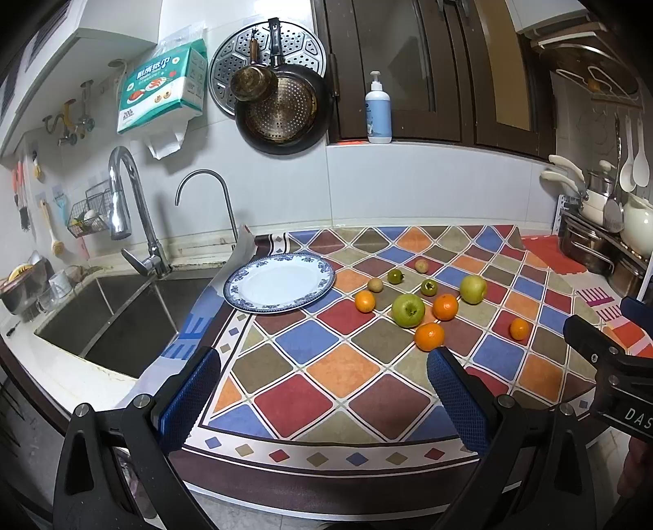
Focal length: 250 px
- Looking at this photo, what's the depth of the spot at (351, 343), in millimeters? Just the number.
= 333
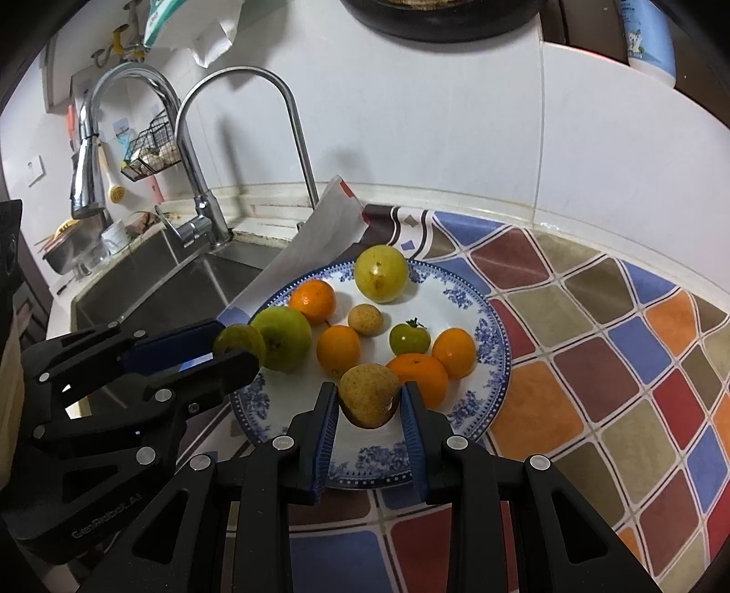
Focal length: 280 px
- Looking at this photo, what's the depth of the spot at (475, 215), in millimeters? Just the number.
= 276
